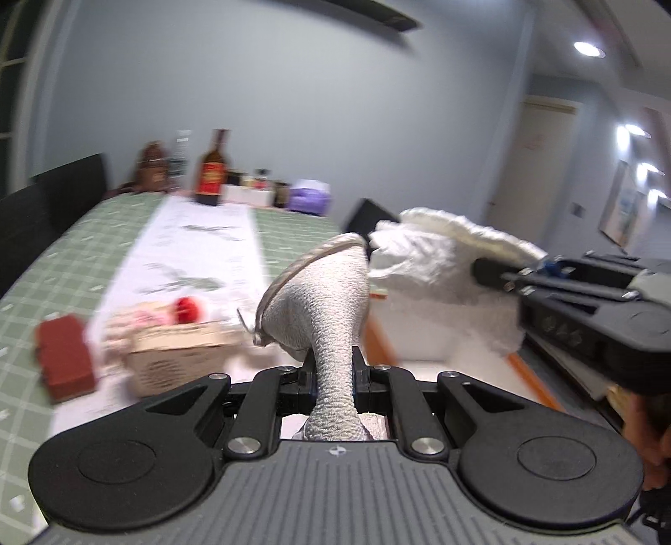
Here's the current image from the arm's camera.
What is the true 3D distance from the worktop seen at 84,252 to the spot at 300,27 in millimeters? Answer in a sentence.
The actual distance between the worktop seen at 84,252 and the spot at 300,27 is close to 1040 mm.
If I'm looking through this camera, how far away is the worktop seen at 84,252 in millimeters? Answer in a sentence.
Relative to the camera, the worktop seen at 84,252 sits at a depth of 476 mm.
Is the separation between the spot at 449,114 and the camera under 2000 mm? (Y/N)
Y
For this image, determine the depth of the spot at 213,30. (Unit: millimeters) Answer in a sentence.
The estimated depth of the spot at 213,30 from the camera is 781 mm.
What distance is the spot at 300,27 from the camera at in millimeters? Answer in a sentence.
The camera is separated from the spot at 300,27 by 875 mm.
